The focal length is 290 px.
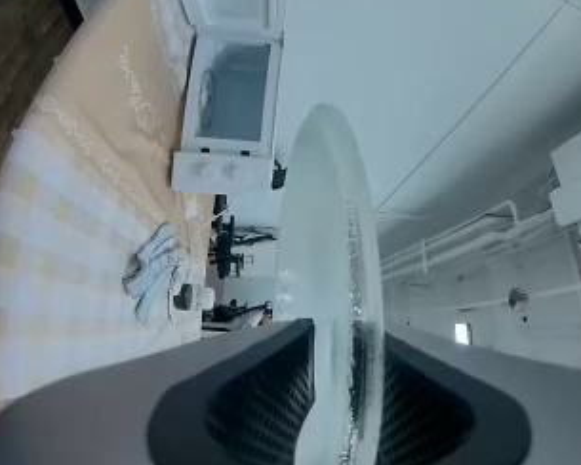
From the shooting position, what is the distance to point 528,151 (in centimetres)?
173.2

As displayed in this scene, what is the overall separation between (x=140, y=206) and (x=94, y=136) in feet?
0.667

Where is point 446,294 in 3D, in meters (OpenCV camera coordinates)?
(2.359, 1.019, 4.005)

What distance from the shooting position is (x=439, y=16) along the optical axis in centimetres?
86.8

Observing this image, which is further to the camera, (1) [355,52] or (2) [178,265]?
(1) [355,52]

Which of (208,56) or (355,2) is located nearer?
(208,56)

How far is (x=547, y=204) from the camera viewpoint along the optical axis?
177.0 centimetres

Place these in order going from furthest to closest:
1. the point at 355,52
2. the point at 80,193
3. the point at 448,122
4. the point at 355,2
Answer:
the point at 448,122 → the point at 355,52 → the point at 355,2 → the point at 80,193

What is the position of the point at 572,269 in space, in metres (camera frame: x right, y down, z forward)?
(2.338, 0.414, 1.750)

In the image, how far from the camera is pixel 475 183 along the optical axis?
7.708 feet

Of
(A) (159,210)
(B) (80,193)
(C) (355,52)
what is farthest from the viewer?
(C) (355,52)

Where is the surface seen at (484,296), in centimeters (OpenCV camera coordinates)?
(244.8, 90.2, 317.6)

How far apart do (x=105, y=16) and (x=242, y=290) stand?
5019 mm

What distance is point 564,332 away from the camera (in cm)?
192.8

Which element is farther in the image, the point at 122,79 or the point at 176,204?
the point at 176,204

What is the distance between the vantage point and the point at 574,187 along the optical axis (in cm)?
128.0

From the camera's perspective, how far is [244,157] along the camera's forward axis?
0.678 metres

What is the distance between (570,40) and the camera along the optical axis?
76.8 cm

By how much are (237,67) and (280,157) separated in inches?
51.40

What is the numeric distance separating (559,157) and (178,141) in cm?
219.5

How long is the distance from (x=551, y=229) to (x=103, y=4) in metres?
2.757

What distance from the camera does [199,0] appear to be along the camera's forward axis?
0.516m

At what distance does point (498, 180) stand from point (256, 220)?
2914mm
